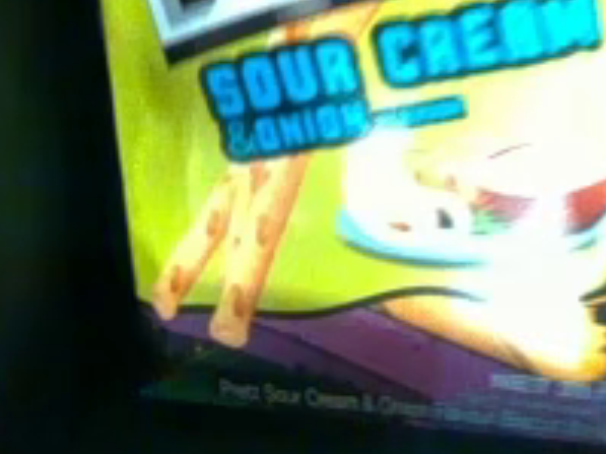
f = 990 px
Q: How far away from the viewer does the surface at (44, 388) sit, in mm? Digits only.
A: 153
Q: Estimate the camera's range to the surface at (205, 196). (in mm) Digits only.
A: 142
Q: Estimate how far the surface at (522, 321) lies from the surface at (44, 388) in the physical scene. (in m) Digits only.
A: 0.07
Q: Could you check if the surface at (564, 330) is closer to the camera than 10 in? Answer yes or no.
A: Yes.
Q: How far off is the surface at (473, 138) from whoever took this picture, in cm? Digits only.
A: 13
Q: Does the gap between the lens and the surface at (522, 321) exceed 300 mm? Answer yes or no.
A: No.
